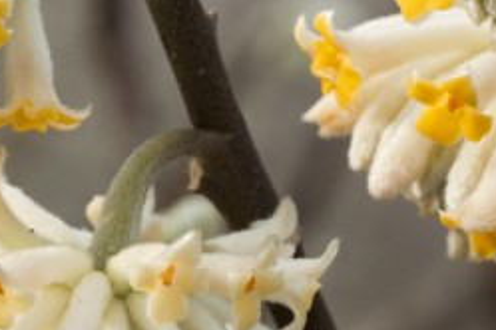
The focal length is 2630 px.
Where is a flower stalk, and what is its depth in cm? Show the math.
Position in the image: (140, 187)
Edges: (92, 255), (188, 130)
Span in pixels = √((188 - 92)² + (255 - 130)²) = 158 px
Physical span ≈ 1.6 cm
Depth = focal length × physical span / span in pixels = 2630 × 1.6 / 158 = 26.6 cm
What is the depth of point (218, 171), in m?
0.27
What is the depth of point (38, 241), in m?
0.28
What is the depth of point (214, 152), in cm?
27.2
